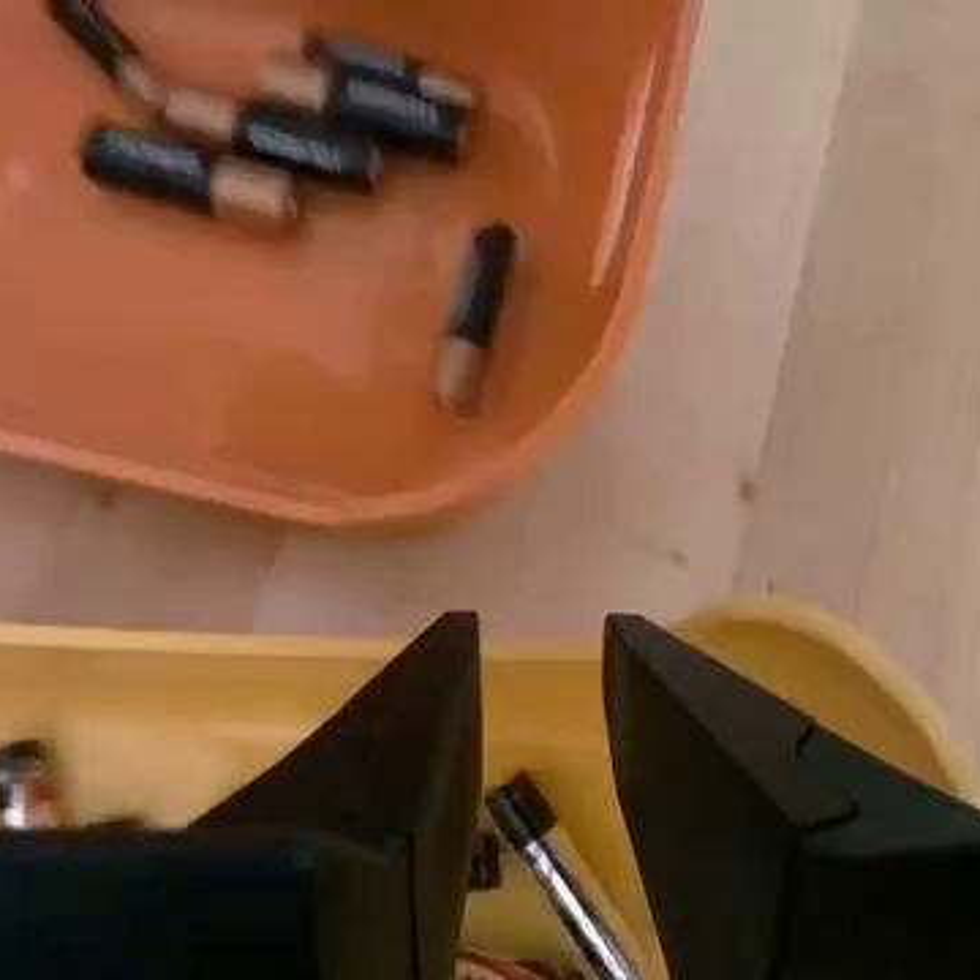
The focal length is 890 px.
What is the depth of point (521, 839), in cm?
16.8
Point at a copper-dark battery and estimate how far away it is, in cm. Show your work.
Pixel: (148, 164)
Endpoints: (81, 145), (297, 204)
Apparent size = √((297 - 81)² + (204 - 145)²) = 224 px
Physical size ≈ 4.9 cm
Distance from the camera = focal length · physical size / apparent size = 890 · 4.9 / 224 = 19.5 cm
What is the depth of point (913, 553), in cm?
18.8
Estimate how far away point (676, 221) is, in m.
0.21
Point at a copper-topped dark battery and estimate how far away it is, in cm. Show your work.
Pixel: (366, 104)
Endpoints: (262, 70), (466, 138)
Apparent size = √((466 - 262)² + (138 - 70)²) = 215 px
Physical size ≈ 4.8 cm
Distance from the camera = focal length · physical size / apparent size = 890 · 4.8 / 215 = 19.9 cm
